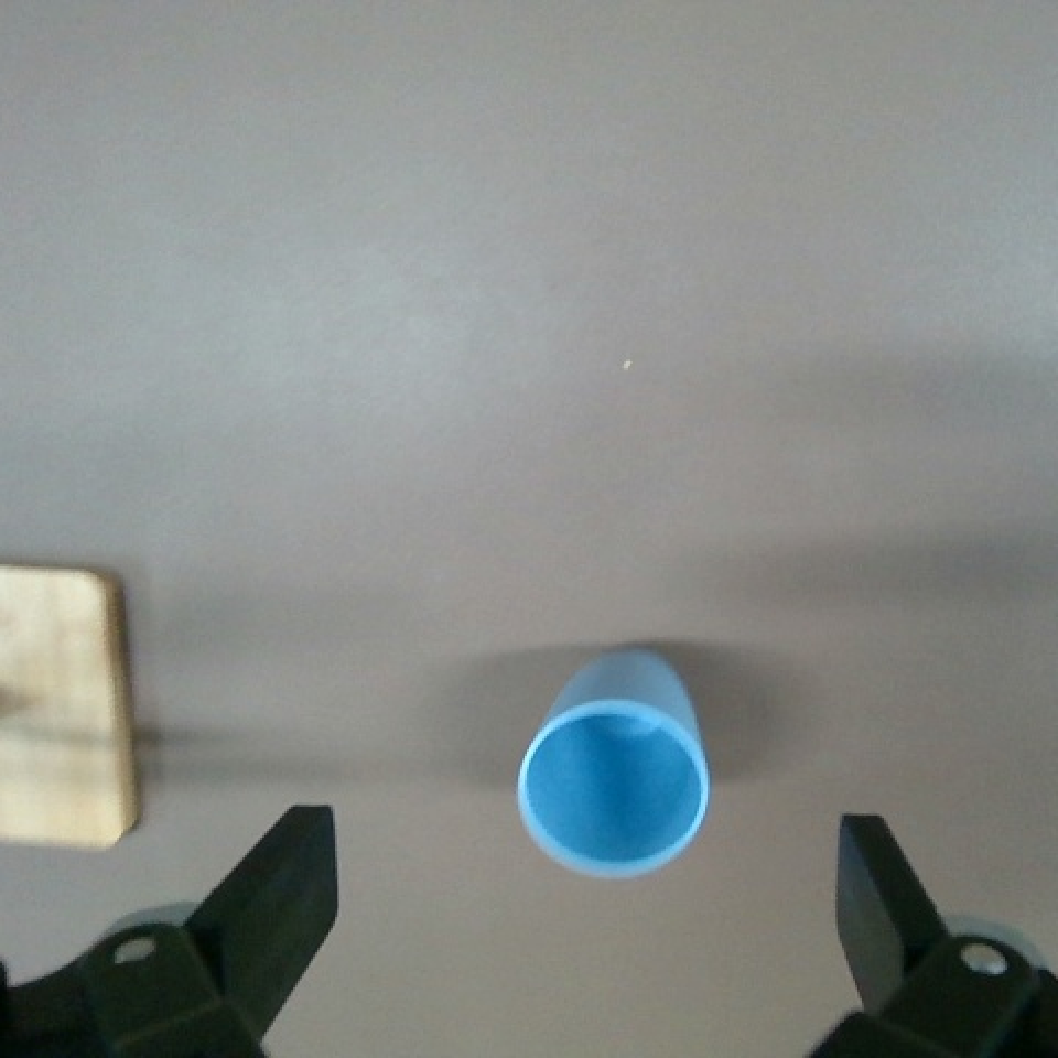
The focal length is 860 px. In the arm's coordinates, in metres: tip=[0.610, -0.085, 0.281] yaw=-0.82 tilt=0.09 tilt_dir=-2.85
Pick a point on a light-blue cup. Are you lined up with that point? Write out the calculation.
Light-blue cup: pixel (613, 781)
Where the gripper would land: (644, 564)
Offset right in the picture ≈ -0.016 m
Offset up in the picture ≈ -0.105 m
Picture right, in the arm's axes = (cos(yaw), sin(yaw)) = (cos(-0.82), sin(-0.82)) = (0.682, -0.731)
Picture up, in the arm's axes = (-sin(yaw), cos(yaw)) = (0.731, 0.682)
Move = offset right * picture right + offset up * picture up = -0.016 * (0.682, -0.731) + (-0.105) * (0.731, 0.682) = (-0.088, -0.060) m
New position = tip + move = (0.610, -0.085) + (-0.088, -0.060) = (0.522, -0.145) m
Length of the move = sqrt((-0.088)^2 + (-0.060)^2) = 0.107 m
Lined up (within 0.02 m)? 0.107 >= 0.02, so no
